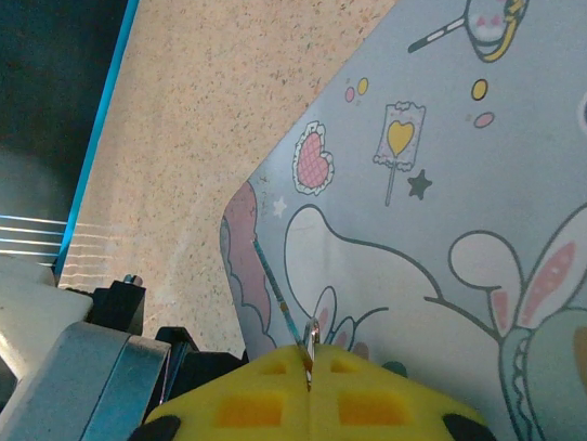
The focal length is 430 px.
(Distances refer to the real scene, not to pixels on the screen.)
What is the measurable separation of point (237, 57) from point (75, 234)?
1.276ft

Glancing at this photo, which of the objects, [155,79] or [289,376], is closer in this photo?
[289,376]

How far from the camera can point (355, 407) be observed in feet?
0.237

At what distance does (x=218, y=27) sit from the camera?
32.6cm

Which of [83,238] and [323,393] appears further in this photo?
[83,238]

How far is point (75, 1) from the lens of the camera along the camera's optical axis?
0.521 meters

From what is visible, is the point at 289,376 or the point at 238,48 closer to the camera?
the point at 289,376

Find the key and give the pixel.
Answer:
[310, 339]

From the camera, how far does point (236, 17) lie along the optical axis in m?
0.305

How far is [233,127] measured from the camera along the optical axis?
0.291 meters

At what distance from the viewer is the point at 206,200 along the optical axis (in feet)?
1.007

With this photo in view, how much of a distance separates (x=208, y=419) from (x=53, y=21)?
23.65 inches

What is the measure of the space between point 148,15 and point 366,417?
19.11 inches

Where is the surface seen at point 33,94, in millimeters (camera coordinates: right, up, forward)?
(-334, 161, 543)

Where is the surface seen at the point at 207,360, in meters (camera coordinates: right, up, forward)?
(-0.031, -0.050, 0.155)

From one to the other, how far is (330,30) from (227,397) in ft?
0.676

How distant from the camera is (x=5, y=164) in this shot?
1.847 ft

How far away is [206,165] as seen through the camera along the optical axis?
0.313 m
